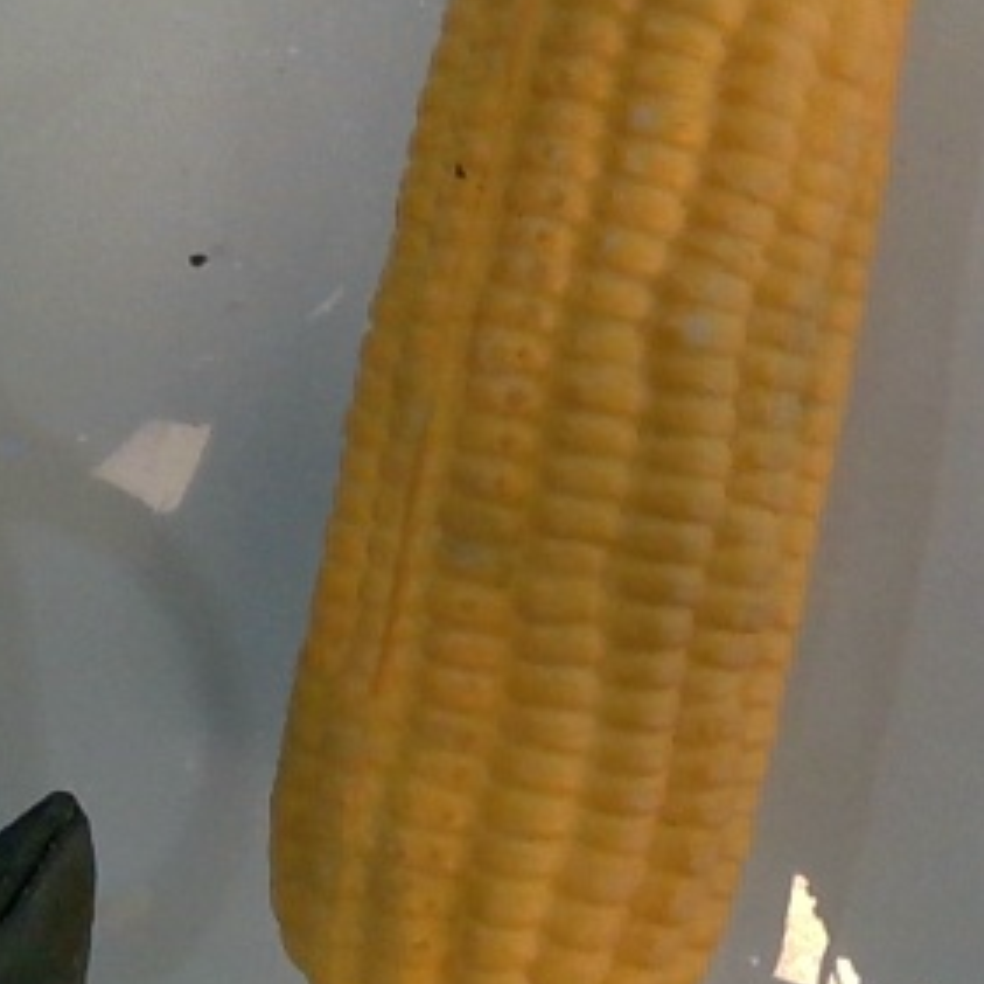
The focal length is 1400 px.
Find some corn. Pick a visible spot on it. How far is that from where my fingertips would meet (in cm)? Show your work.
Where the fingertips would meet: at (659, 855), depth ≈ 10.0 cm
Corn: at (614, 313), depth ≈ 12.2 cm
Forward = object depth - fingertip depth = 12.2 - 10.0 = 2.2 cm
Right of the fingertips ≈ -0.2 cm
Down from the fingertips ≈ -4.2 cm
Total distance = √(forward² + right² + down²) = √(2.2² + (-0.2)² + (-4.2)²) = 4.7 cm
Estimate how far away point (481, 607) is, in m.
0.125
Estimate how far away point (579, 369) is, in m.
0.122
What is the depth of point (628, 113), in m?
0.121
